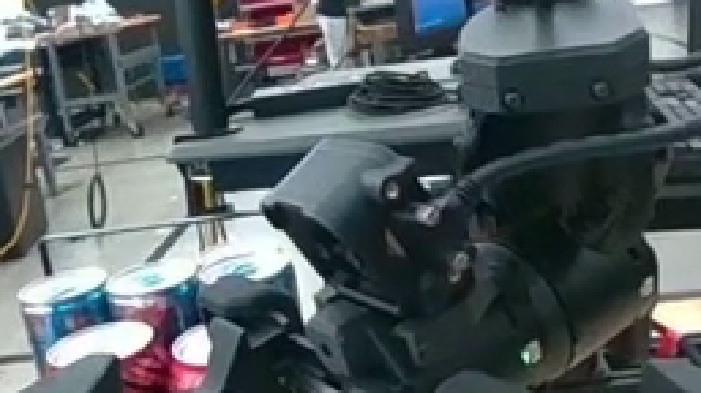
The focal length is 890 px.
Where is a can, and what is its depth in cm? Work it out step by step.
Pixel: (61, 301)
Edge pixels: (26, 332), (106, 306)
Apparent span = √((106 - 26)² + (332 - 306)²) = 84 px
Real span ≈ 4.9 cm
Depth = focal length × real span / apparent span = 890 × 4.9 / 84 = 51.9 cm
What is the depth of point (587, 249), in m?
0.309
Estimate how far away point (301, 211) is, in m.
0.272
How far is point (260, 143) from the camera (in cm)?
106.5
